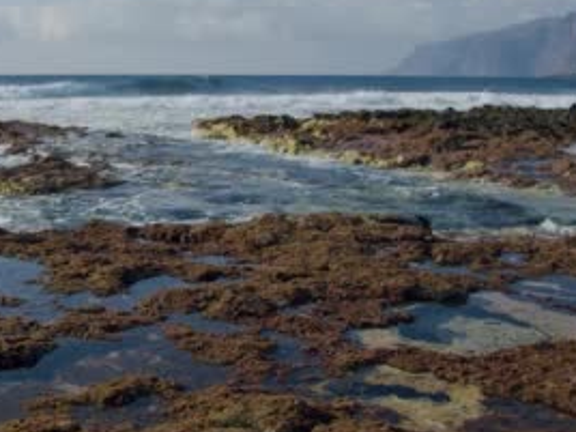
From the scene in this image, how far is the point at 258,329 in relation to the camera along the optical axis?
10539 millimetres

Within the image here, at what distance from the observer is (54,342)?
9.62 meters

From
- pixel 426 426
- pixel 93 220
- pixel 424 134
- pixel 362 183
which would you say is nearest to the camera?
pixel 426 426

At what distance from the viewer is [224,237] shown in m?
15.7

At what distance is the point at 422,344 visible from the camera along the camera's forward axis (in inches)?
403

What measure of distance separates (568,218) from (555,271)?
5172 millimetres

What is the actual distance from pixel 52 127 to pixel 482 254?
84.9 ft

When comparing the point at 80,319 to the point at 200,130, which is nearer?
the point at 80,319

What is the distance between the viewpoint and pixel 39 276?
41.9ft

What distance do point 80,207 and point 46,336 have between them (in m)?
9.90

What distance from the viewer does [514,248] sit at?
50.5ft

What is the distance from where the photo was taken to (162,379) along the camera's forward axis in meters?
8.53

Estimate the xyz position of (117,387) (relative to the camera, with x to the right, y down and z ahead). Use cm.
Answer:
(-175, 177, 816)

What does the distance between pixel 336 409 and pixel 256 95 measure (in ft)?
224

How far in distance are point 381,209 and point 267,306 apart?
8.51m

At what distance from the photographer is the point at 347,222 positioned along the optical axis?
16605 millimetres

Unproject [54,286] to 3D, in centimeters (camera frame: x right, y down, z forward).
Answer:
(-362, 112, 1215)

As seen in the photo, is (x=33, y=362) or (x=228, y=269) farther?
(x=228, y=269)

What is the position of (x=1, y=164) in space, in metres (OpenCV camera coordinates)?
(-9.84, -1.75, 26.43)

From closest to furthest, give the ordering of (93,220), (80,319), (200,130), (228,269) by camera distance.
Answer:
(80,319) → (228,269) → (93,220) → (200,130)

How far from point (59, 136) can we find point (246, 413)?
89.7ft

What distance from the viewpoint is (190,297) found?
11.7 m

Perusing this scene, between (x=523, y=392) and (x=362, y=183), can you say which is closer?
(x=523, y=392)
